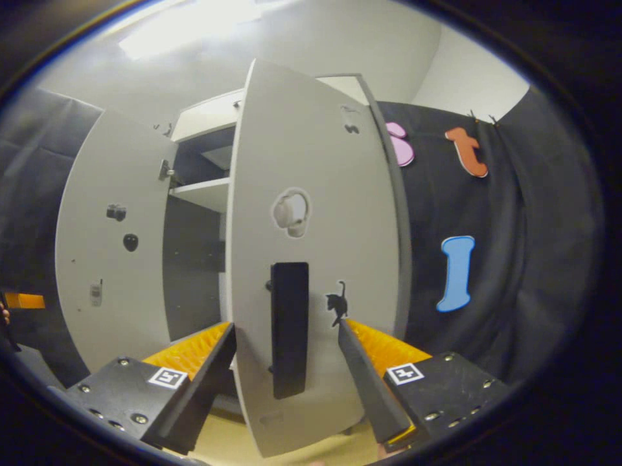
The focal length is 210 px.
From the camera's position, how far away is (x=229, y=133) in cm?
43.9

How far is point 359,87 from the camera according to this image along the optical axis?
38.1 cm

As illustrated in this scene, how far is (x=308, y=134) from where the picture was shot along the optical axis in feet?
0.733

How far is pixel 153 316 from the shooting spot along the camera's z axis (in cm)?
34.1

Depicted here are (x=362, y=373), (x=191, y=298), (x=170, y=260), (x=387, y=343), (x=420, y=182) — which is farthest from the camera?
(x=420, y=182)

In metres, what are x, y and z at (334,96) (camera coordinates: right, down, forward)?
(0.050, -0.263, 0.280)

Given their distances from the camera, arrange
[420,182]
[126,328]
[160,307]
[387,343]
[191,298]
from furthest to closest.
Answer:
[420,182], [191,298], [160,307], [126,328], [387,343]

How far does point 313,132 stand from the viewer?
0.230 m

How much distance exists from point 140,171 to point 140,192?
0.054 m

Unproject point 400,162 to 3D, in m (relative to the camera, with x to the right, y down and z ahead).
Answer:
(0.342, -0.297, 0.680)

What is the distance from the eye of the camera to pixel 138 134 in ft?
0.948

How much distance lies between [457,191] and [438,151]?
197 millimetres

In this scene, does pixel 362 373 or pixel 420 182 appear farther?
pixel 420 182

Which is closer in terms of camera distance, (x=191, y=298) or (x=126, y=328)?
(x=126, y=328)

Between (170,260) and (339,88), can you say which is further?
(170,260)

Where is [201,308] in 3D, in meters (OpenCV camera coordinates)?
(-0.338, 0.273, 0.545)

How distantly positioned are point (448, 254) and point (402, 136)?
537 mm

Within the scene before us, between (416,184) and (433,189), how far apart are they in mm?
71

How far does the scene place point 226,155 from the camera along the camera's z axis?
0.566 meters

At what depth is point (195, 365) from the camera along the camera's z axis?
72mm

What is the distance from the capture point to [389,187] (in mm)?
321

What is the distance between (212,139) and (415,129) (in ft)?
2.542

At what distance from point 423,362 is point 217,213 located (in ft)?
2.365
